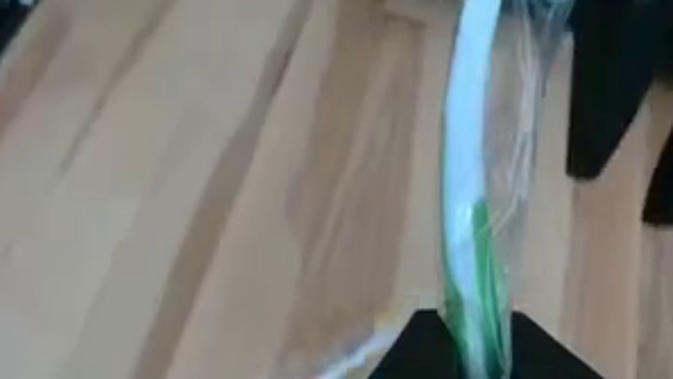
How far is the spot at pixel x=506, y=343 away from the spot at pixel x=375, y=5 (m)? 0.403 metres
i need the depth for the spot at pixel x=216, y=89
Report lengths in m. 0.417 metres
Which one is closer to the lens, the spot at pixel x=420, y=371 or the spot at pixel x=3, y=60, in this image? the spot at pixel x=420, y=371
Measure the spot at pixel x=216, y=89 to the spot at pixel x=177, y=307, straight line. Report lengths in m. 0.130 metres
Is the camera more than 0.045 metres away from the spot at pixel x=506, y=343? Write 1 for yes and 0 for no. 1
